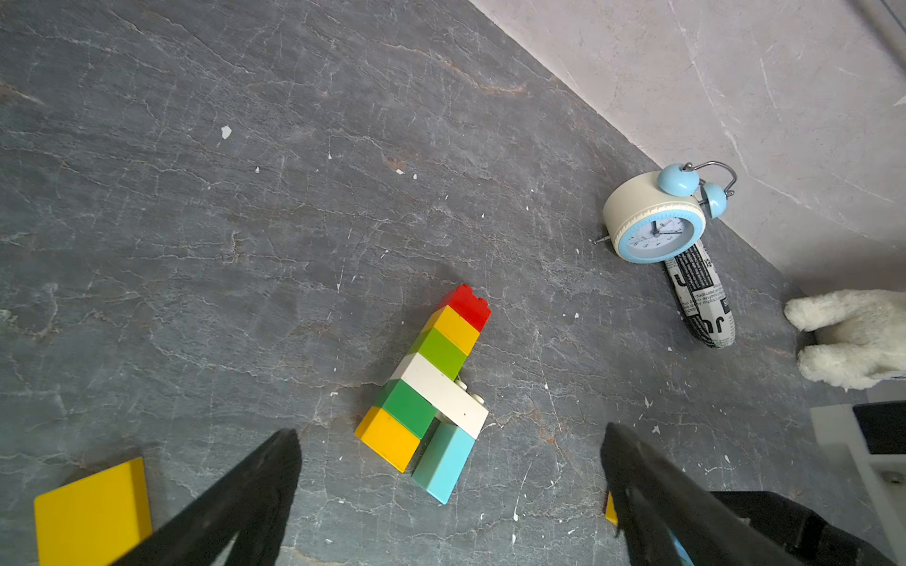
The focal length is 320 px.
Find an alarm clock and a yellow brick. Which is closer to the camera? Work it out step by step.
Alarm clock: pixel (652, 213), depth ≈ 30.2 cm
Yellow brick: pixel (382, 433), depth ≈ 18.7 cm
Depths: 18.7 < 30.2
Answer: yellow brick
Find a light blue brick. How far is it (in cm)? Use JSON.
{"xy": [445, 456], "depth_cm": 19.7}
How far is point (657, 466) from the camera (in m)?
0.07
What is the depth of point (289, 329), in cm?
21.1
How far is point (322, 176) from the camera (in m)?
0.25
